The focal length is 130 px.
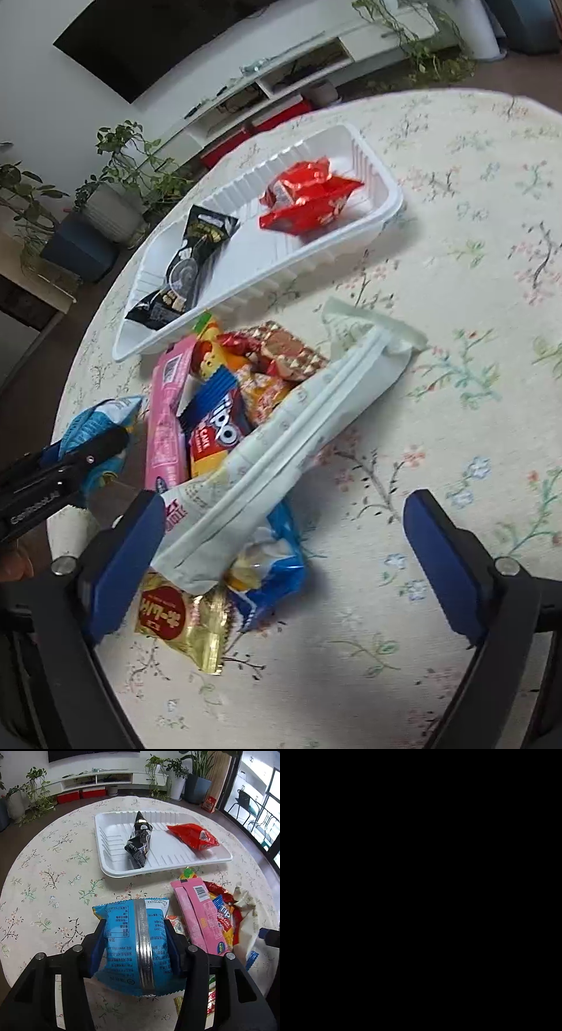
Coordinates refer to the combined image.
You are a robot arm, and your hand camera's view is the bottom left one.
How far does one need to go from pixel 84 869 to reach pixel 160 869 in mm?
135

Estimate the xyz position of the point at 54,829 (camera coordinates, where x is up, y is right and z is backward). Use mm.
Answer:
(177, -247, -296)

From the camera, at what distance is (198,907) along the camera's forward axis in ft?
0.514

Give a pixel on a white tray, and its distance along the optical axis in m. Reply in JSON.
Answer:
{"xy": [160, 868], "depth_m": 0.207}

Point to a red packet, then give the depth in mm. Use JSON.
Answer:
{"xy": [192, 836], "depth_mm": 273}

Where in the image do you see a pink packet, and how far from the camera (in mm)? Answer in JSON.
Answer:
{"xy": [197, 912], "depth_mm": 154}

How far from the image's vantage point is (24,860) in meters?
0.228

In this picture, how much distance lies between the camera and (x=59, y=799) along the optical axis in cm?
143.1

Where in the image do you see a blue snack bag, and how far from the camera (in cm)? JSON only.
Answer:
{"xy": [154, 944], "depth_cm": 8.9}

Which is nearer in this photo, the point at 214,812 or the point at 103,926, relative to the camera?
the point at 103,926

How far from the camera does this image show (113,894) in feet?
0.678

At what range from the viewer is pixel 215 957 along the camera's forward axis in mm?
71

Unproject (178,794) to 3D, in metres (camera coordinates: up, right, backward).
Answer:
(1.614, 0.658, -1.731)

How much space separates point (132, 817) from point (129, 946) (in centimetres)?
32.8

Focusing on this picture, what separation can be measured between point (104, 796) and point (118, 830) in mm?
1996

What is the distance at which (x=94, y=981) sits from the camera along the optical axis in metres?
0.134

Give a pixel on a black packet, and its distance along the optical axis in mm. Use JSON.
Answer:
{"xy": [139, 841], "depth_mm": 232}

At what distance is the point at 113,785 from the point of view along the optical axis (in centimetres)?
160.7

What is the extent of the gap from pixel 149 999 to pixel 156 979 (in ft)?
0.313

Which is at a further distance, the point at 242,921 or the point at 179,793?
the point at 179,793

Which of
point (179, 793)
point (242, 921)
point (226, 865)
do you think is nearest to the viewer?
point (242, 921)

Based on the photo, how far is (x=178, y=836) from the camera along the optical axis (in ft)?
1.013
